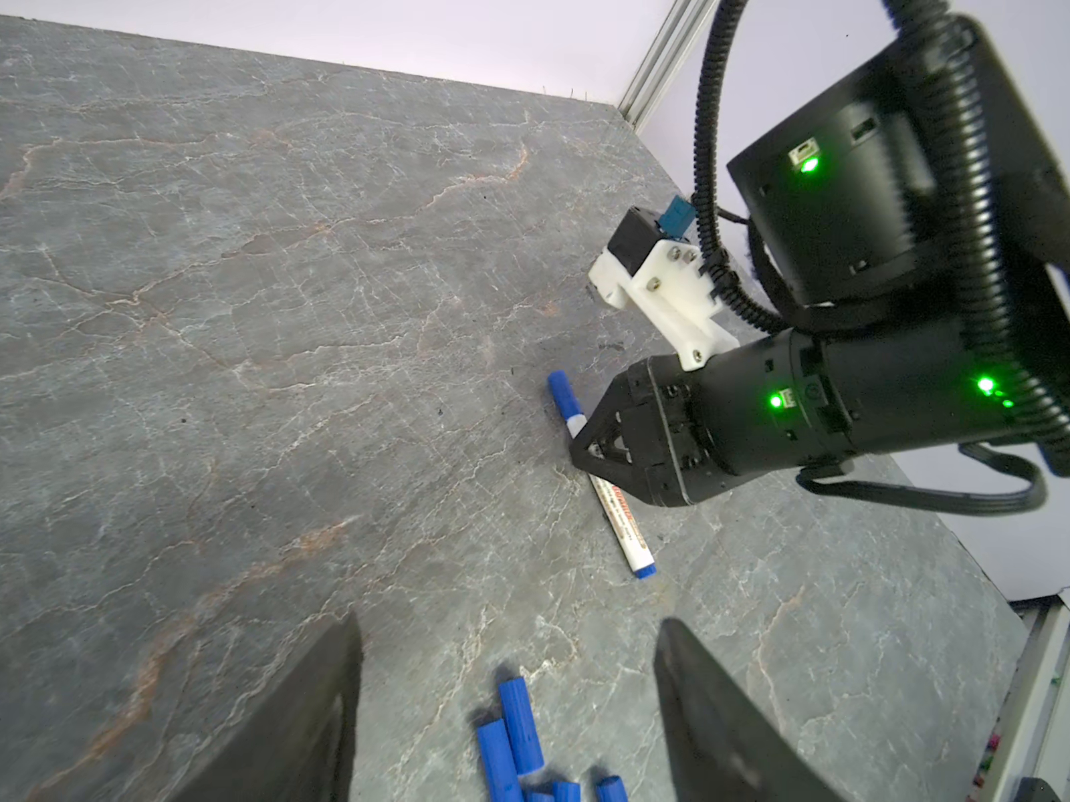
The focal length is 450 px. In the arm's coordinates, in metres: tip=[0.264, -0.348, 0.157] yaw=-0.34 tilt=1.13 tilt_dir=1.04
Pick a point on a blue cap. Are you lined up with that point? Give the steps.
Blue cap: pixel (517, 714)
Going straight down, the gripper lands at: (377, 705)
Gap right in the image ≈ 0.063 m
Gap up in the image ≈ -0.003 m
Image right, in the arm's axes = (cos(yaw), sin(yaw)) = (cos(-0.34), sin(-0.34)) = (0.943, -0.333)
Image up, in the arm's axes = (-sin(yaw), cos(yaw)) = (0.333, 0.943)
Move = gap right × image right + gap up × image up = 0.063 × (0.943, -0.333) + (-0.003) × (0.333, 0.943) = (0.058, -0.024) m
Goal = tip + move = (0.264, -0.348) + (0.058, -0.024) = (0.322, -0.372) m
Distance to move = √(0.058² + (-0.024)²) = 0.063 m
Lined up (within 0.02 m)? 0.063 ≥ 0.02, so no
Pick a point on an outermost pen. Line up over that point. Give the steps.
Outermost pen: pixel (562, 393)
Going straight down, the gripper lands at: (377, 705)
Gap right in the image ≈ 0.101 m
Gap up in the image ≈ 0.173 m
Image right, in the arm's axes = (cos(yaw), sin(yaw)) = (cos(-0.34), sin(-0.34)) = (0.943, -0.333)
Image up, in the arm's axes = (-sin(yaw), cos(yaw)) = (0.333, 0.943)
Move = gap right × image right + gap up × image up = 0.101 × (0.943, -0.333) + 0.173 × (0.333, 0.943) = (0.153, 0.130) m
Goal = tip + move = (0.264, -0.348) + (0.153, 0.130) = (0.417, -0.218) m
Distance to move = √(0.153² + 0.130²) = 0.201 m
Lined up before the move (within 0.02 m)? 0.201 ≥ 0.02, so no
